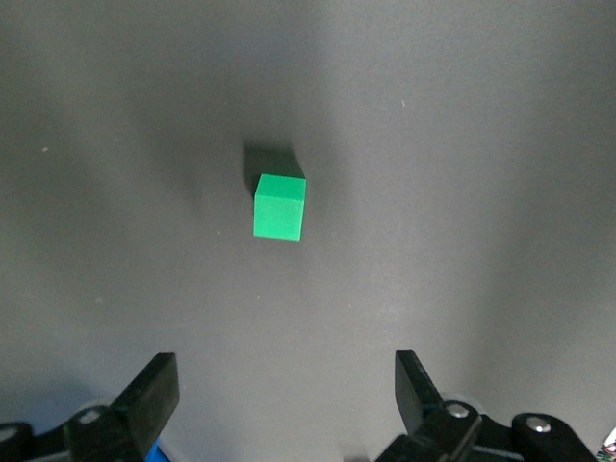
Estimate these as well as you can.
<question>For a straight-on approach to the green cube at x=281, y=194, what lateral and vertical repositioning does the gripper need first?</question>
<answer>left: 11 mm, up: 82 mm</answer>
<question>Give the along-axis distance from the fingertip plane to the green cube at x=281, y=194.</question>
<answer>109 mm</answer>
